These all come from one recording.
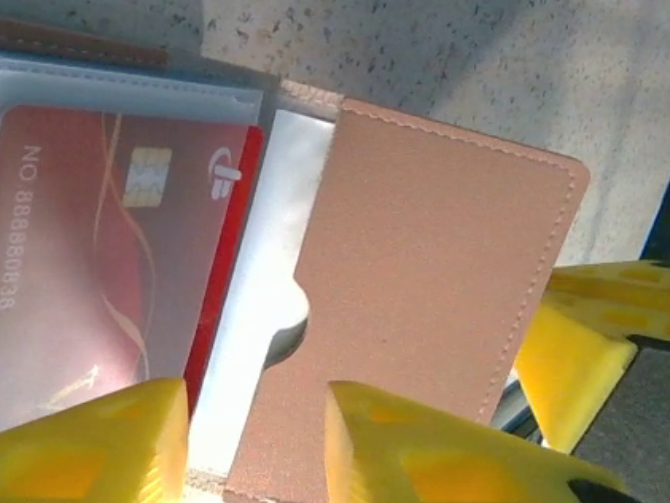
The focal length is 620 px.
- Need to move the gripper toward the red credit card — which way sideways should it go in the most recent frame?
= left
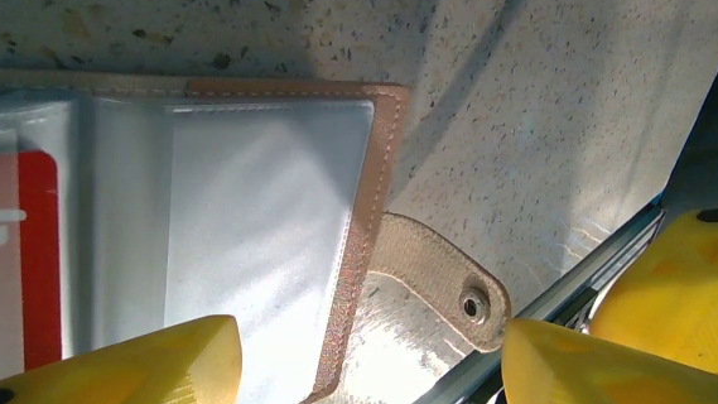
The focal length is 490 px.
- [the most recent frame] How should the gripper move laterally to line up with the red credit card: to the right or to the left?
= left
